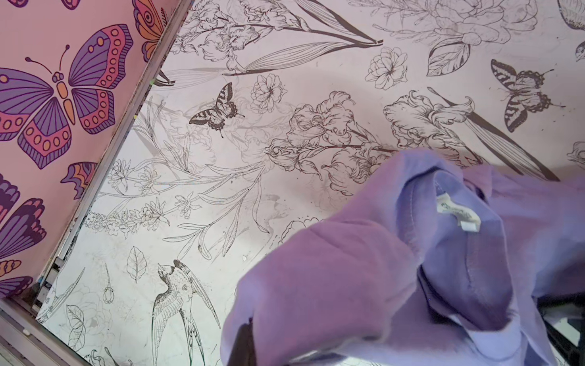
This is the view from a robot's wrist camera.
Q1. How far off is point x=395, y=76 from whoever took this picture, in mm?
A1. 406 millimeters or so.

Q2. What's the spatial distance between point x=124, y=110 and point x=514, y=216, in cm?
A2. That's roughly 60 centimeters.

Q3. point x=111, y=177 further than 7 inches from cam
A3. yep

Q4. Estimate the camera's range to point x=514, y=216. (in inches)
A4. It's roughly 12 inches from the lens.

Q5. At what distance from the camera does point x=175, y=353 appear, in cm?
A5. Roughly 34 centimeters from the viewpoint.

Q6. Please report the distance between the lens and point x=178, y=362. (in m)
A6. I'd estimate 0.34 meters.

